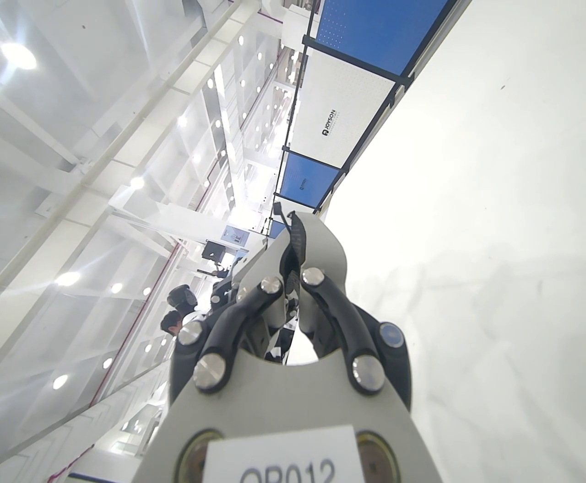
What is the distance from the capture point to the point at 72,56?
326.4cm

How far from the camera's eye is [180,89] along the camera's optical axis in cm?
475.2

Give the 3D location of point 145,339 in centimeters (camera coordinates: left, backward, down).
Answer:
(449.1, -601.8, 321.1)

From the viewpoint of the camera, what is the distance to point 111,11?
3.535 m

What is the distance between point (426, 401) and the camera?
151 millimetres

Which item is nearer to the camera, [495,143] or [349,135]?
[495,143]

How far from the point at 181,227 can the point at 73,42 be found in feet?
11.597

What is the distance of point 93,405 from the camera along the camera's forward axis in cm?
512.8

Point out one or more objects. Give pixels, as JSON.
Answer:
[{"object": "thin black plastic zip tie", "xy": [278, 212]}]

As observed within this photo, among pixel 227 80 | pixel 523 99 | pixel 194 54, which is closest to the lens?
pixel 523 99

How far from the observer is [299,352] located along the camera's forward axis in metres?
0.488

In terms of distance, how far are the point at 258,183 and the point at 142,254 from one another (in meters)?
3.911

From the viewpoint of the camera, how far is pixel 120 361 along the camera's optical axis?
5.544 meters

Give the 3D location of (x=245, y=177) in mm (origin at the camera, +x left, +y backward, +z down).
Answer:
(1643, -6669, -1768)

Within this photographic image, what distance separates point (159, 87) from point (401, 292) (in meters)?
6.366

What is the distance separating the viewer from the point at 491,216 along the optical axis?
153 millimetres

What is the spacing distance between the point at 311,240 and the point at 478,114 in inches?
8.75

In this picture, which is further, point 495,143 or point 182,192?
point 182,192
